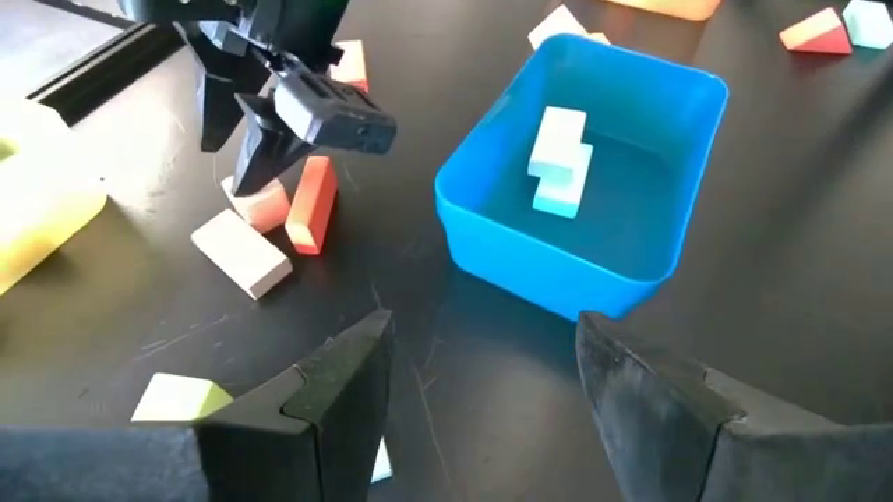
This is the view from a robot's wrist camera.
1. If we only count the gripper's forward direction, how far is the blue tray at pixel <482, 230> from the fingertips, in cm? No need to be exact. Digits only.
13
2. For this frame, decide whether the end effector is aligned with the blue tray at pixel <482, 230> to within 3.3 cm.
Yes.
